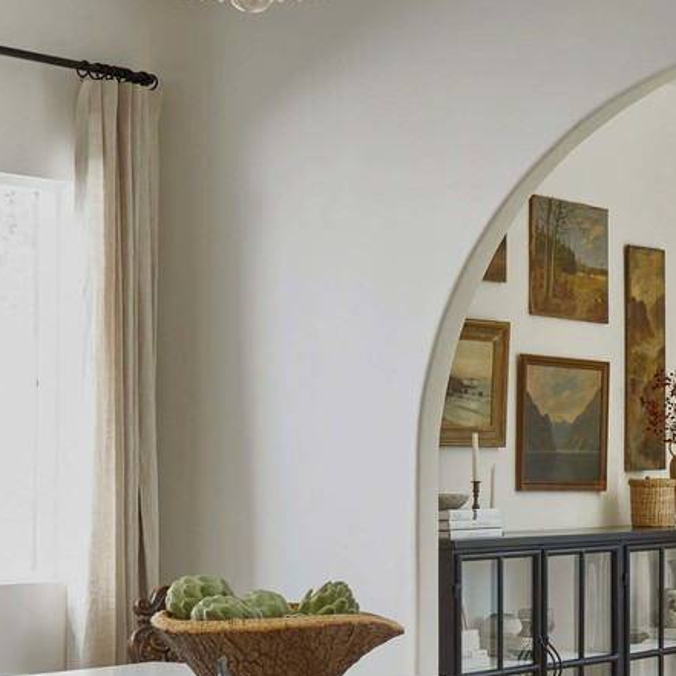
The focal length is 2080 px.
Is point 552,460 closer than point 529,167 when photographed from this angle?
No

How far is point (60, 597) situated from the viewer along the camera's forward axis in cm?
594

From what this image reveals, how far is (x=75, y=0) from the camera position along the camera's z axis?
240 inches

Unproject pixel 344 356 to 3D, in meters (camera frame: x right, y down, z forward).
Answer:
(0.02, 0.05, 6.00)

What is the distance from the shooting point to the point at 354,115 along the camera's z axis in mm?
6005

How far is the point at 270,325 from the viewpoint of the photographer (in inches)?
242

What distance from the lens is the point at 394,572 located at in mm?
5843

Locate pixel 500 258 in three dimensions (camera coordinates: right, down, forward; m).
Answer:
(0.57, -0.28, 7.28)

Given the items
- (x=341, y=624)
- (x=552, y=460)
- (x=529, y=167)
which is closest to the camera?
(x=341, y=624)

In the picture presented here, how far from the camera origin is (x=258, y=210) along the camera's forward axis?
20.3ft

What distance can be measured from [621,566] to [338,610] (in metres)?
4.30

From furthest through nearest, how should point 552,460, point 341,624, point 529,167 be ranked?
point 552,460
point 529,167
point 341,624

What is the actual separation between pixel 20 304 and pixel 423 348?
1.14 metres

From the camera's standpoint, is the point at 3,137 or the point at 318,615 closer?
the point at 318,615

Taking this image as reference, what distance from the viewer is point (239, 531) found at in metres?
6.17

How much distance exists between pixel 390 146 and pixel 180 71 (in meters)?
0.79

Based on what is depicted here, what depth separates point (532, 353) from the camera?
7.45m

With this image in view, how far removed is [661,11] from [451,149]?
2.28 feet

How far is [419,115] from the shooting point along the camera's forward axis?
231 inches

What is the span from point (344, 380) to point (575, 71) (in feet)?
3.61

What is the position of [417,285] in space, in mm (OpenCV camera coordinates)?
(223, -145, 5858)

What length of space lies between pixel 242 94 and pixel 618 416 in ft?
7.75

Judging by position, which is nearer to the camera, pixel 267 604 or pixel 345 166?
pixel 267 604
